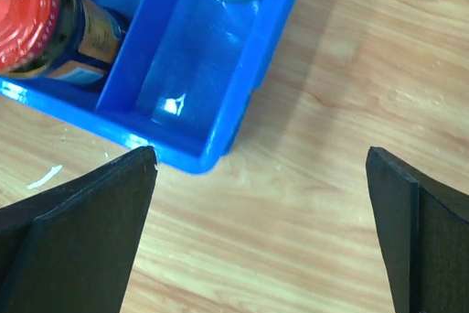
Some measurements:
Q: How big is the gap between the gripper tips and the blue bin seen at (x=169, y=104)? Round it. Write numbers in words.
A: nineteen centimetres
Q: How deep is the red-lidded jar seen at (x=8, y=20) relative to the fingertips, in the gripper's pointing direction? Round it. Write numbers in words.
A: seven centimetres
Q: How much approach distance remains between the fingertips and the small white scrap seen at (x=57, y=168)? Round it. Write numbers in words.
A: nine centimetres
Q: What's the left-right separation from the fingertips to the small white scrap seen at (x=57, y=168)? Round it. Write numbers in words.
A: left by seventeen centimetres
